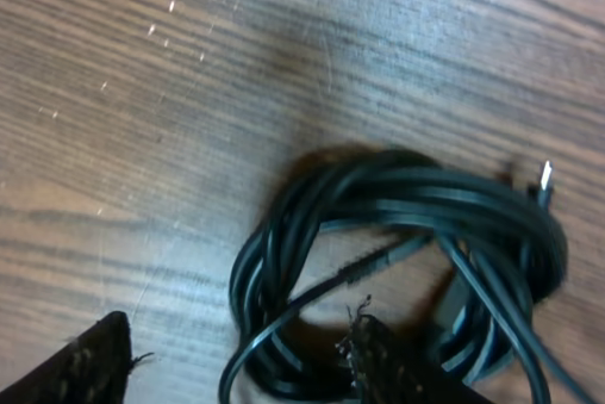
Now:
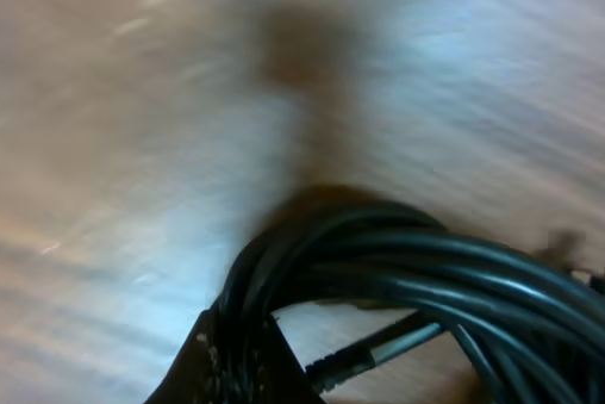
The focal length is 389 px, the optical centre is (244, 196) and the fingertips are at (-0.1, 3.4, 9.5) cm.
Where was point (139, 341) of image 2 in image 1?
[177, 278]
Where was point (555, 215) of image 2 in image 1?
[503, 144]
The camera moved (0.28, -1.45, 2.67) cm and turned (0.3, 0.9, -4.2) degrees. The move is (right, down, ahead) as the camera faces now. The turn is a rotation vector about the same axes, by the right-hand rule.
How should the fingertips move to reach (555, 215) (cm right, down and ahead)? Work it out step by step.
In image 1: (503, 144)
Lens distortion: small
With the camera's turn undone = (503, 144) rotated by (-0.3, -0.9, 4.2) degrees = (497, 165)
Parallax in x = 497 - 555 = -58 px
Pixels from centre = 497 - 244 = 253 px
Depth = (focal length * move right - pixels from centre * move ahead) / parallax = (389 * 0.28 - 253 * 2.67) / (-58) = (108.92 - 675.51) / (-58) = -566.59 / (-58) = 9.8 cm
Right of the camera ~ 8.0 cm
Down from the camera ~ 0.5 cm
Offset = (right, down, depth) - fingertips = (8.0, 0.5, 9.8) - (-0.1, 3.4, 9.5) = (8.1, -2.9, 0.3) cm
Between the fingers? no
